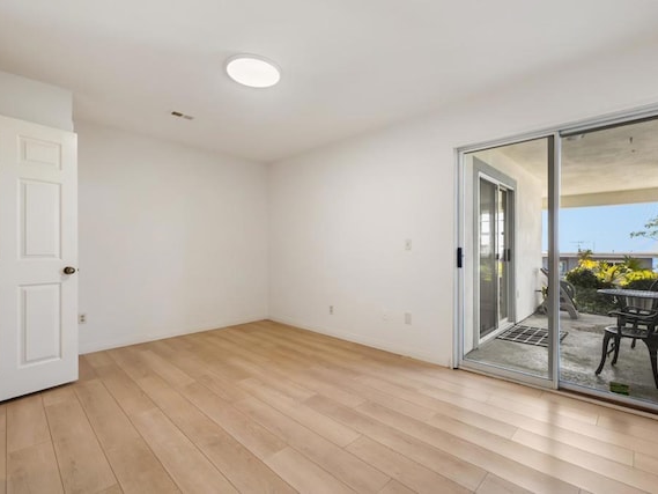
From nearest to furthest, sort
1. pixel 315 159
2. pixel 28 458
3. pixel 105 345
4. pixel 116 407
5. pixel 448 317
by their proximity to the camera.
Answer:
pixel 28 458
pixel 116 407
pixel 448 317
pixel 105 345
pixel 315 159

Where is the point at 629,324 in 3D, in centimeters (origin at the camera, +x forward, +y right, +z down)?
(242, 234, 60)

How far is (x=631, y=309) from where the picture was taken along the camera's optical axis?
242cm

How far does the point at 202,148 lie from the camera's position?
4383 millimetres

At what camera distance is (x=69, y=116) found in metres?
2.78

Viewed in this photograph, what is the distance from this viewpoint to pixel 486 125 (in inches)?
109

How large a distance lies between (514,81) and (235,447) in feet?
10.7

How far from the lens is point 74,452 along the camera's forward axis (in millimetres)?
1802

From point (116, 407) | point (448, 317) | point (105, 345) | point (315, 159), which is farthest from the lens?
point (315, 159)

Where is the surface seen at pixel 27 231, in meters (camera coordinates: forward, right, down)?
(2.50, -2.29, -0.11)

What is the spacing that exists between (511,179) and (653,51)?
73.3 inches

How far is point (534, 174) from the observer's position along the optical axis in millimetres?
3295

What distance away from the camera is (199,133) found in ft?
12.5

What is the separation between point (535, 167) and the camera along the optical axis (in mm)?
3299

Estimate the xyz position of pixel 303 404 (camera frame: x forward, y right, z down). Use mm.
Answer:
(2310, -179, 1133)

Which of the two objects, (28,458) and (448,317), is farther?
(448,317)

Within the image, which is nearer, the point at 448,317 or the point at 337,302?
the point at 448,317

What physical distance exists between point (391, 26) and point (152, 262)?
3.58m

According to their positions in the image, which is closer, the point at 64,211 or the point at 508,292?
the point at 64,211

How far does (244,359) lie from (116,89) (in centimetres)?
269

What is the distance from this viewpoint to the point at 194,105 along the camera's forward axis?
3069mm

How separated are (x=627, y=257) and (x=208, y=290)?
14.8 ft

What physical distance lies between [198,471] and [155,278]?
288cm
